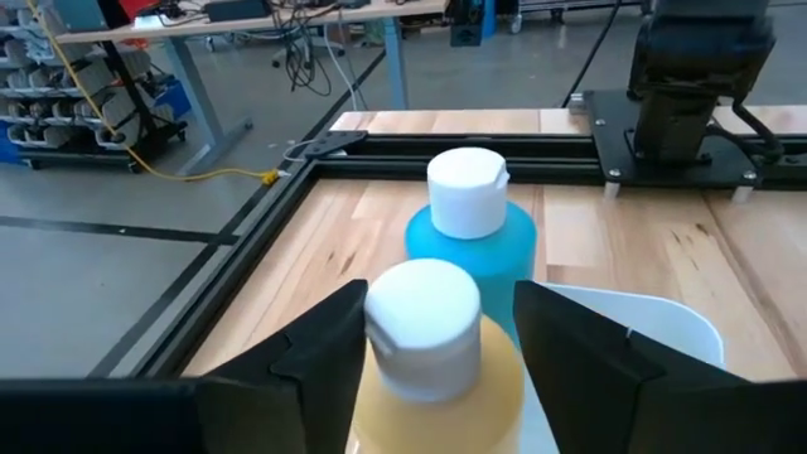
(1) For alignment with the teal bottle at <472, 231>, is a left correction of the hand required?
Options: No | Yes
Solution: No
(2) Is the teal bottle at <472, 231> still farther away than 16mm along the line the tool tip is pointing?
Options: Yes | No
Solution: Yes
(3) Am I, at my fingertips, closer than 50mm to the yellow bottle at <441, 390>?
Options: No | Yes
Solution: Yes
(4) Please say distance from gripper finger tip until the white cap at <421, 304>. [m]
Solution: 0.018m
